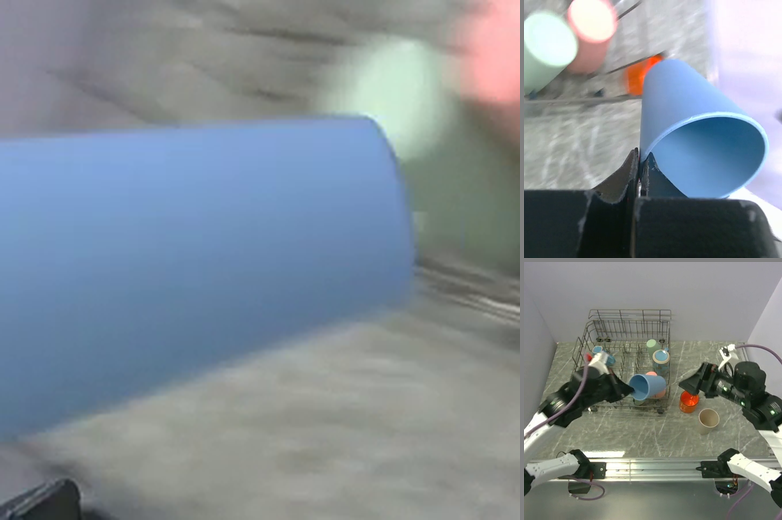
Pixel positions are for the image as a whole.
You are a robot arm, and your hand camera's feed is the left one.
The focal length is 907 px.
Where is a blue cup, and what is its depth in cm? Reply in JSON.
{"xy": [169, 267], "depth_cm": 23.9}
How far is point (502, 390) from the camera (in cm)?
54.1
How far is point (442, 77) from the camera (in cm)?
38.6
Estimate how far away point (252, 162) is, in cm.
25.2
